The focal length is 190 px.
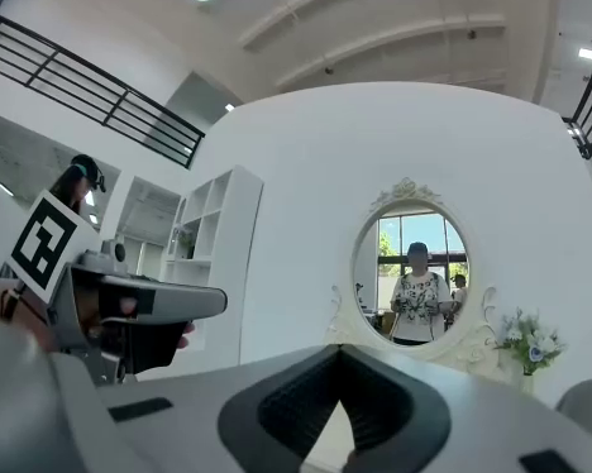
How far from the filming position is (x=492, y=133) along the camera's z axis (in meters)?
0.526

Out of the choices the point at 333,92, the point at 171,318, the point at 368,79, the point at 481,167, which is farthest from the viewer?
the point at 368,79

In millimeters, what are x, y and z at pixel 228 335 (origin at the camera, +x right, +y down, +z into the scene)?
(-443, 610, 1120)

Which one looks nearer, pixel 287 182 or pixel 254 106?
pixel 287 182

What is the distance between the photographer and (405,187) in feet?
2.280

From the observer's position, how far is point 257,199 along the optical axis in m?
1.386

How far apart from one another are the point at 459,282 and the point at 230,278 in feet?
3.901

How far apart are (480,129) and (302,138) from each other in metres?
1.091

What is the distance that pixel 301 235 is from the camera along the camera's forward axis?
3.353 feet

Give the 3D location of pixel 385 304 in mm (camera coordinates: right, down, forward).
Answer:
(336, 262, 652)

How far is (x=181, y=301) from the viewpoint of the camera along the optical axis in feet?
0.503

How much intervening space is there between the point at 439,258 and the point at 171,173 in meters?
3.918

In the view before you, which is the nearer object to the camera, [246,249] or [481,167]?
[481,167]

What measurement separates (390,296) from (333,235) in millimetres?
381

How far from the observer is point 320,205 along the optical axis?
997 millimetres

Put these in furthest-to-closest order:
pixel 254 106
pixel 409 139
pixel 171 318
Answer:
1. pixel 254 106
2. pixel 409 139
3. pixel 171 318

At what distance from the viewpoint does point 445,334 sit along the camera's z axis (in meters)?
0.459

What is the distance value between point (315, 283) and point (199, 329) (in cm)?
82.6

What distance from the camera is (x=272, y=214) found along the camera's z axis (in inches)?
49.15

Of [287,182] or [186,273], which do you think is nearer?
[287,182]

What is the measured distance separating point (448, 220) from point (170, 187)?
3.822m

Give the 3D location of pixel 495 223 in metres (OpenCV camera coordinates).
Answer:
(0.694, -0.061, 0.455)

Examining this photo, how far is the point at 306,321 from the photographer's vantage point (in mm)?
845
